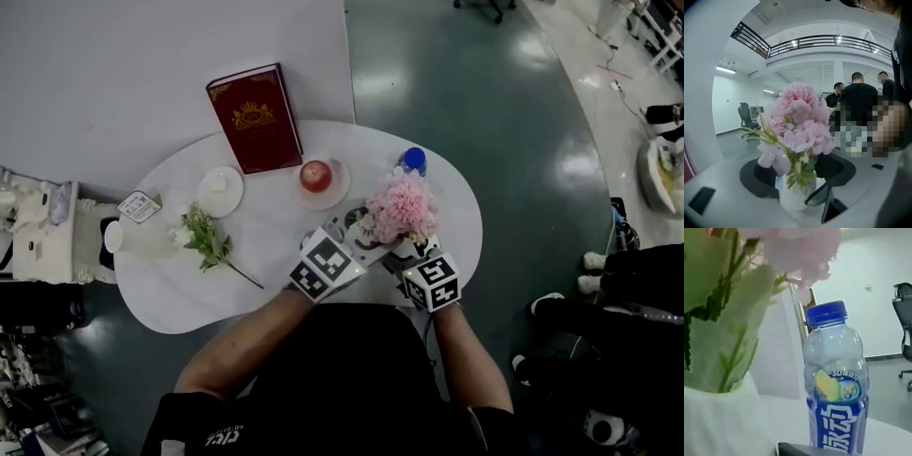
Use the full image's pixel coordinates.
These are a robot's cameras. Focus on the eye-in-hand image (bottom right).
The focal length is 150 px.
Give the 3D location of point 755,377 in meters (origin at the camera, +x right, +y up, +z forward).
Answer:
(-0.133, -0.115, 0.490)

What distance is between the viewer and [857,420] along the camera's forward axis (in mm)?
164

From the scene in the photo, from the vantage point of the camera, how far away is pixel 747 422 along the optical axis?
0.062 m

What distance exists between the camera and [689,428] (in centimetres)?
4.5

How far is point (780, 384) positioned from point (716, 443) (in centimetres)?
44.0

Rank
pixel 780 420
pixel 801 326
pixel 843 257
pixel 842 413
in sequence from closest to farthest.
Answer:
pixel 842 413 → pixel 780 420 → pixel 801 326 → pixel 843 257

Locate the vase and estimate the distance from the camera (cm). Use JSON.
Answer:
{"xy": [721, 453], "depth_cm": 5.0}

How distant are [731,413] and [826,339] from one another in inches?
4.95

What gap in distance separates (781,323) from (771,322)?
0.027 metres

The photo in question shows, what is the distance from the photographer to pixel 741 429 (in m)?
0.059

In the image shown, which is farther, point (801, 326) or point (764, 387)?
point (801, 326)

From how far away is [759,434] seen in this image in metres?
0.068

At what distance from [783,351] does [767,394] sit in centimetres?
15.0

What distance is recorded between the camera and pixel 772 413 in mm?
356

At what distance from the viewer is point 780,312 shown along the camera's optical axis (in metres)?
0.455

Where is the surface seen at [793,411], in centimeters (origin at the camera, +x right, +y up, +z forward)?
(-0.2, -16.5, 36.2)

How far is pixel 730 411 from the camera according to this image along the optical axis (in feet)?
0.183

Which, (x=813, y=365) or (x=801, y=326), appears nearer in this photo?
(x=813, y=365)
